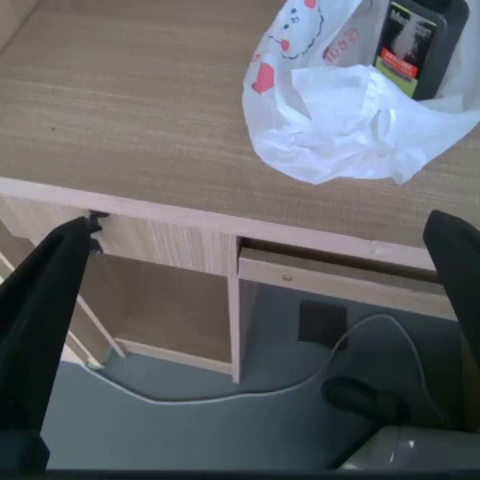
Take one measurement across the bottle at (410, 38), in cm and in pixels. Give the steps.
Real size ≈ 6.2 cm
Edges: (383, 27), (451, 54)
Size in the image = √((451 − 383)² + (54 − 27)²) = 73 px
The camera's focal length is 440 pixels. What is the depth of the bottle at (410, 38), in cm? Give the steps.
Depth = focal length × real size / size in the image = 440 × 6.2 / 73 = 37.4 cm
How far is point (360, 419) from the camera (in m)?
0.886
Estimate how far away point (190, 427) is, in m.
0.891
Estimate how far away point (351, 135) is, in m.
0.274
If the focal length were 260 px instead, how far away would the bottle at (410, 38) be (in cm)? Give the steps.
Depth = focal length × real size / size in the image = 260 × 6.2 / 73 = 22.1 cm
